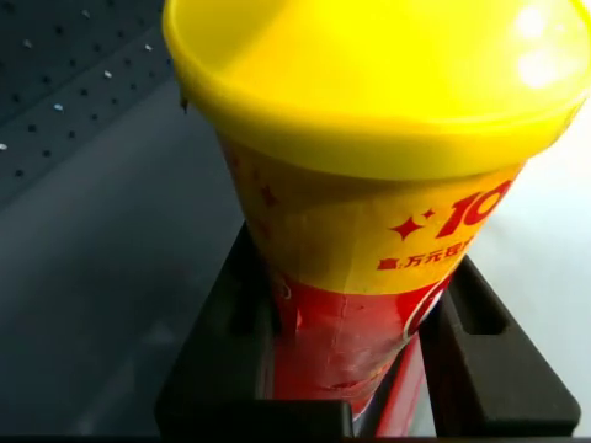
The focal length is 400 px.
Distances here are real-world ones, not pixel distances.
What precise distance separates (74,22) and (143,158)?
111mm

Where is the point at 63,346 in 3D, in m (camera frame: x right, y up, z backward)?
(-0.141, -0.076, -0.250)

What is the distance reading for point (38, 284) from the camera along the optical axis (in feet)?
0.905

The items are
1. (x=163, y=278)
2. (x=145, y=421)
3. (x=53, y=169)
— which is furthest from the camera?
(x=53, y=169)

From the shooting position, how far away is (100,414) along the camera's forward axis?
0.227 meters

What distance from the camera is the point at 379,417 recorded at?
0.228 metres

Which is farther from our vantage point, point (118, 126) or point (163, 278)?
point (118, 126)

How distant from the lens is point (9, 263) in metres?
0.285

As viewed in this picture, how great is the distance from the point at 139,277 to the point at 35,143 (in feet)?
0.462

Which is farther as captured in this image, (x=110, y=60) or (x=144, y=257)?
(x=110, y=60)

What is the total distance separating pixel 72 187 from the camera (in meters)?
0.330

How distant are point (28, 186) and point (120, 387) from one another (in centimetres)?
18.7

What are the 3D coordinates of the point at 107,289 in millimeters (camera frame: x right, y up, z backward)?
(-125, -46, -275)

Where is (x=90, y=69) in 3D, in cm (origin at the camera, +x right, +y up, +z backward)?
(-16.8, 12.5, -34.1)

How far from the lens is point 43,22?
293 mm

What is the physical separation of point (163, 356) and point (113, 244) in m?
0.097

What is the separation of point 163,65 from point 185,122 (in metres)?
0.076

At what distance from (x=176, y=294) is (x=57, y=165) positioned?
168 mm

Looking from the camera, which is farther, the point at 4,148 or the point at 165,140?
the point at 165,140

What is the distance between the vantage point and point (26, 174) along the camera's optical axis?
12.64 inches

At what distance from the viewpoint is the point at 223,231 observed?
307 millimetres

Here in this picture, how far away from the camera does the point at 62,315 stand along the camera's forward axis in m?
0.263

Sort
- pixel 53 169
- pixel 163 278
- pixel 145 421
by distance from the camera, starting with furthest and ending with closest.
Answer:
pixel 53 169 → pixel 163 278 → pixel 145 421
